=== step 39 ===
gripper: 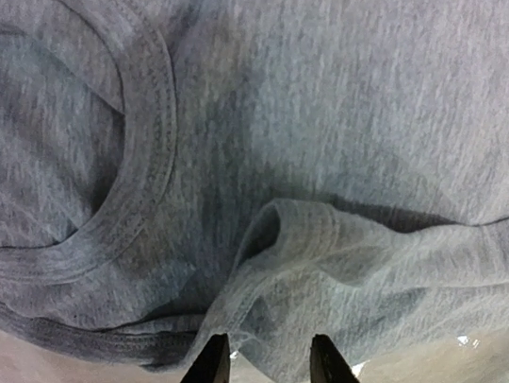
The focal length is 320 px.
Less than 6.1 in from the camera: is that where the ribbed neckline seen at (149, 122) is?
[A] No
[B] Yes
B

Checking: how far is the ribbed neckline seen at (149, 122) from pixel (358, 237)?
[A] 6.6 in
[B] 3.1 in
B

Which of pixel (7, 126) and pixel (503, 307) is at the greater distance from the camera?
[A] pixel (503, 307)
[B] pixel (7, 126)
A

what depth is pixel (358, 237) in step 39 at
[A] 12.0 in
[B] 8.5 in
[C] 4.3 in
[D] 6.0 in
C

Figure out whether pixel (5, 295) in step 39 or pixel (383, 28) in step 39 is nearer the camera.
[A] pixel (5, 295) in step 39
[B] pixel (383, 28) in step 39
B

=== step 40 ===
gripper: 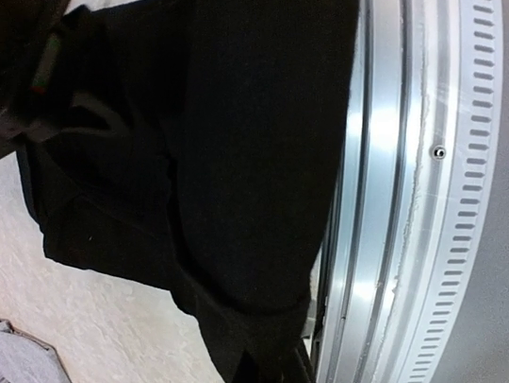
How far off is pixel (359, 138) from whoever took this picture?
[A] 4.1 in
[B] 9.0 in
B

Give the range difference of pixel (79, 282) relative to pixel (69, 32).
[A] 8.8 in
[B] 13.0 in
A

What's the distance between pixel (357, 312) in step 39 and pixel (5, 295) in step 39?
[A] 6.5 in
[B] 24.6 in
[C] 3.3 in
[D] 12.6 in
A

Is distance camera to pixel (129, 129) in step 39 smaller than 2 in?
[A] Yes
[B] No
B

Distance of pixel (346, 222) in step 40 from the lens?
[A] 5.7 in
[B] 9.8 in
B

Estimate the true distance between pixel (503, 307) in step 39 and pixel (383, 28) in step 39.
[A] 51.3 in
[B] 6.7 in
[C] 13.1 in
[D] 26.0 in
B

